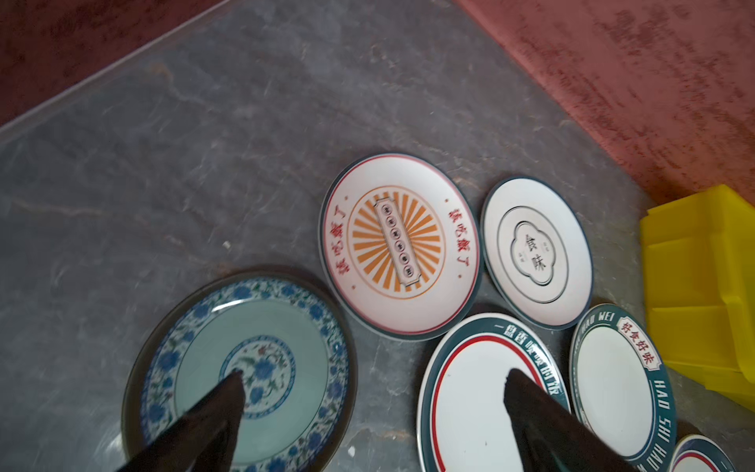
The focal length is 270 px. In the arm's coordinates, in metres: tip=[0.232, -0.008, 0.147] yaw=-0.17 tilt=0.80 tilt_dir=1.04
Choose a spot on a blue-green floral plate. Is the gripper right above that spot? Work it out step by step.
Blue-green floral plate: pixel (263, 325)
Where the gripper would land: (312, 345)
Offset right in the picture ≈ -0.040 m
Offset up in the picture ≈ 0.016 m
Picture right, in the arm's axes = (cos(yaw), sin(yaw)) = (cos(-0.17), sin(-0.17)) = (0.986, -0.169)
Picture up, in the arm's axes = (-sin(yaw), cos(yaw)) = (0.169, 0.986)
Move = offset right × picture right + offset up × picture up = -0.040 × (0.986, -0.169) + 0.016 × (0.169, 0.986) = (-0.037, 0.023) m
Goal = tip + move = (0.232, -0.008) + (-0.037, 0.023) = (0.195, 0.015) m
Length of the move = √((-0.037)² + 0.023²) = 0.044 m
Lined up (within 0.02 m)? 0.044 ≥ 0.02, so no
